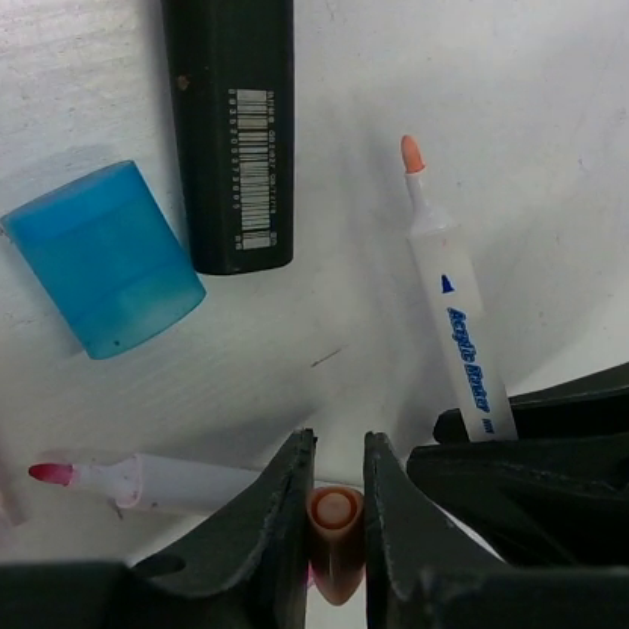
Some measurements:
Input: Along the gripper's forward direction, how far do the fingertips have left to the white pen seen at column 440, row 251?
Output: 2.2 centimeters
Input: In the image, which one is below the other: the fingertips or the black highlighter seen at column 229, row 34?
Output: The fingertips
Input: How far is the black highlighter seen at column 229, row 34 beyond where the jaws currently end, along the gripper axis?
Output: 3.6 centimeters
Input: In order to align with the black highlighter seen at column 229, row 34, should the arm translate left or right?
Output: Left
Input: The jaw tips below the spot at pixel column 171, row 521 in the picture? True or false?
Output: False
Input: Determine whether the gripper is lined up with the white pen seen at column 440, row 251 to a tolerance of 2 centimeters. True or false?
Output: False
